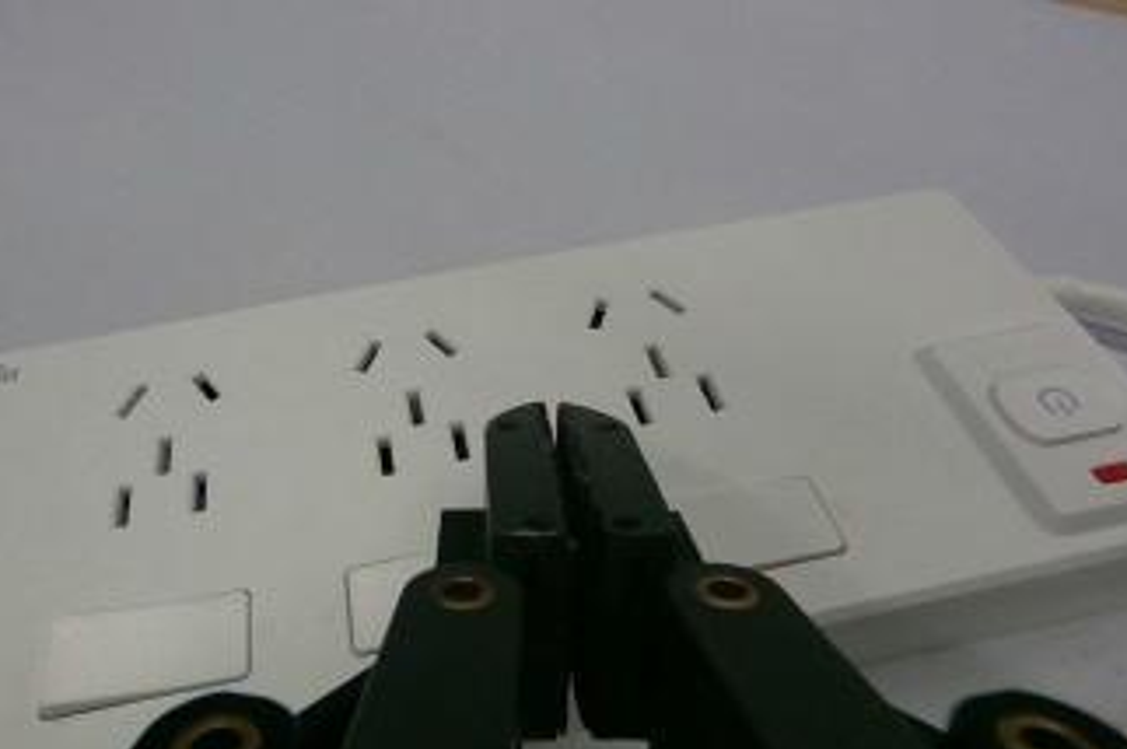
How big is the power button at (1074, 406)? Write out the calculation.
Actual size ≈ 1.9 cm
Edges: (999, 406), (1125, 406)
Apparent size = 1125 - 999 = 126 px
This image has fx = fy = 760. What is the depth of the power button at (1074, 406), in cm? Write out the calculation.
Distance = focal length · actual size / apparent size = 760 · 1.9 / 126 = 11.5 cm
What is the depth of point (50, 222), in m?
0.213
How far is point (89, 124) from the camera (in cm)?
24.5
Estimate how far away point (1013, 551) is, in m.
0.109
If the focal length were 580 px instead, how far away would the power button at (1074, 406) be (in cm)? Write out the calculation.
Distance = focal length · actual size / apparent size = 580 · 1.9 / 126 = 8.7 cm
